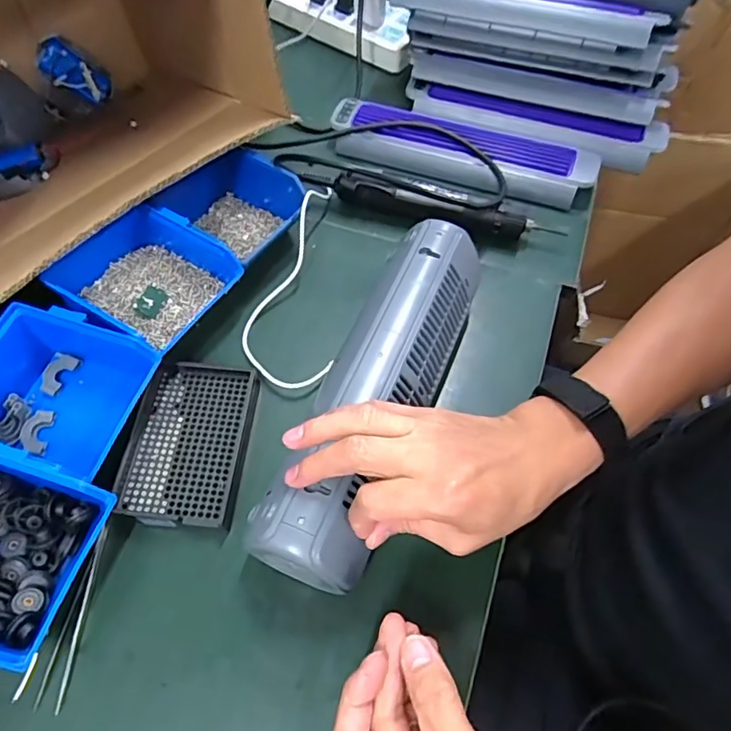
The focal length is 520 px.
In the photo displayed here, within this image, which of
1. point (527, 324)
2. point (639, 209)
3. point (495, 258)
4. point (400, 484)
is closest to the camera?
point (400, 484)

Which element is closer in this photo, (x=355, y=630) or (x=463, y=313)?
(x=355, y=630)

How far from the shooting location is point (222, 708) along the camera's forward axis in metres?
0.331

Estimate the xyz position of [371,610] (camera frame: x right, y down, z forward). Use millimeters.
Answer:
(4, 176, 359)

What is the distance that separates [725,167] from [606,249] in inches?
10.28

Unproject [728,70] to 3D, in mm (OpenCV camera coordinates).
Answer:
(961, -778, 1481)

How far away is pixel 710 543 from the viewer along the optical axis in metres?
0.325

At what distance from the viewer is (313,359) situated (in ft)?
1.533

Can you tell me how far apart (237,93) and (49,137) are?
0.216 meters

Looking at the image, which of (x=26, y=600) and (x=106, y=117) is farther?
(x=106, y=117)

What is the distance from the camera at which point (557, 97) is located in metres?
0.637

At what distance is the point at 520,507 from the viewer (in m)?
0.301

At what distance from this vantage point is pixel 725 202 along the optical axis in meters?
1.158

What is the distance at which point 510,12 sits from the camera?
0.612 metres

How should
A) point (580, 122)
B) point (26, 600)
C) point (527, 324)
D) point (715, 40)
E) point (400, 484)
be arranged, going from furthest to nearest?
point (715, 40), point (580, 122), point (527, 324), point (26, 600), point (400, 484)

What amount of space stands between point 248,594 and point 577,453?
251 millimetres

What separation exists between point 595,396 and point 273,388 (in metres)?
0.254

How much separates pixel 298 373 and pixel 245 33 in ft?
1.075

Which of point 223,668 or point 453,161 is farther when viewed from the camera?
point 453,161

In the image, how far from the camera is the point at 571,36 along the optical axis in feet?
1.971

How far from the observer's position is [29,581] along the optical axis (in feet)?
1.137

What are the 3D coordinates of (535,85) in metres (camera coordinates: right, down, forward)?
(0.199, -0.329, 0.647)

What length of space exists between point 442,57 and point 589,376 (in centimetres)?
48.1
